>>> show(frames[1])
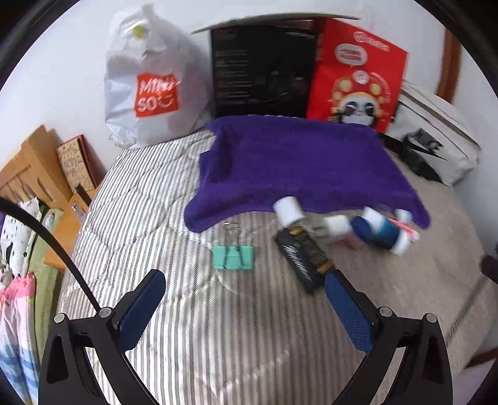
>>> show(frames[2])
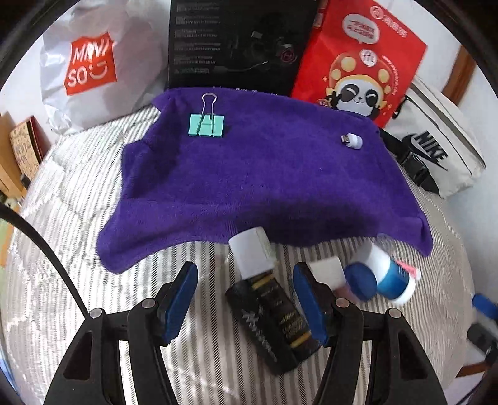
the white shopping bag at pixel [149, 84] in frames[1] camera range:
0.243 m
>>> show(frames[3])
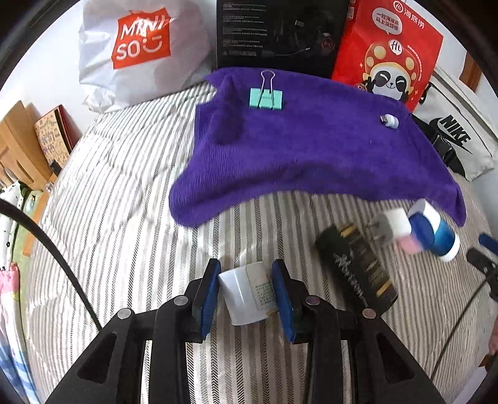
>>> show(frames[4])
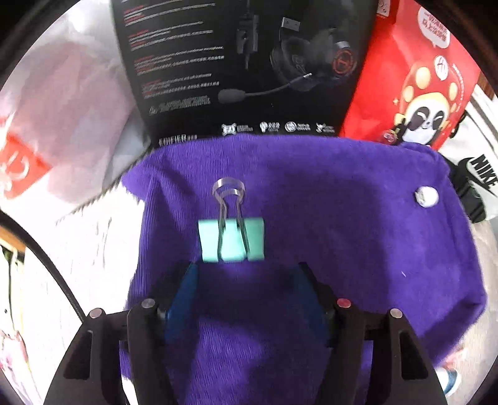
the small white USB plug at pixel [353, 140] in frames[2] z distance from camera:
0.245 m
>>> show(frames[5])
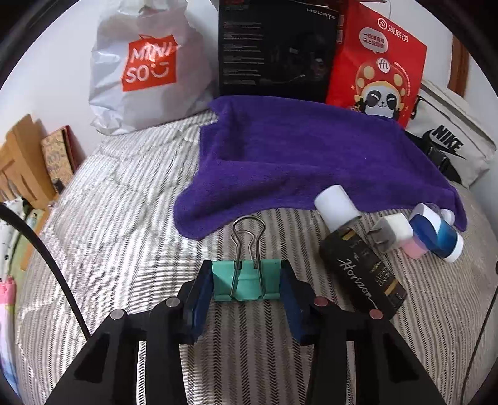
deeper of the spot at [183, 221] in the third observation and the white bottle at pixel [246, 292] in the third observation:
The spot at [183, 221] in the third observation
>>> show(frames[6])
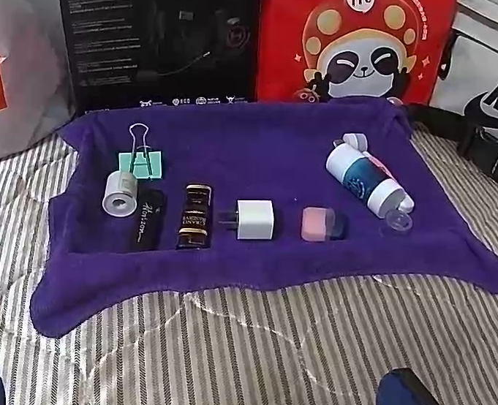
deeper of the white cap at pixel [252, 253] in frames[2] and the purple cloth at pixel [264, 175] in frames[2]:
The purple cloth
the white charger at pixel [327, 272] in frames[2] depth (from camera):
0.128 m
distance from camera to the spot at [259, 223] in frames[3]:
0.144 m
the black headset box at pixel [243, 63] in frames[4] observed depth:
0.111 m
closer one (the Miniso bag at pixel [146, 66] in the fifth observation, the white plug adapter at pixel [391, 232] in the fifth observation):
The white plug adapter
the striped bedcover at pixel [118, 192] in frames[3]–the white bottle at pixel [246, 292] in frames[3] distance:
0.152 m
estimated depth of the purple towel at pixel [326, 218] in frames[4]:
0.137 m
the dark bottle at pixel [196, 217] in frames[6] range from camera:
0.375 m
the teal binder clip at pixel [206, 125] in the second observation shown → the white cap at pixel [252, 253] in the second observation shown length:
0.164 m
